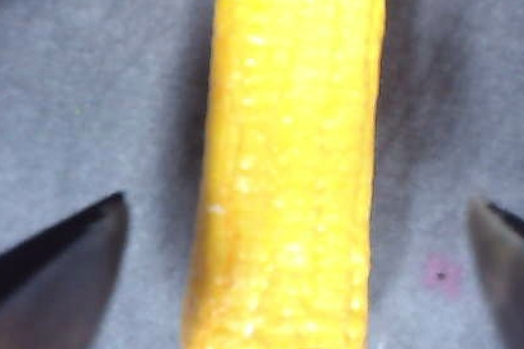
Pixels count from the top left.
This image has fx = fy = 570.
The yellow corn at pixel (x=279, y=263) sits 12 mm from the gripper's fingertips.
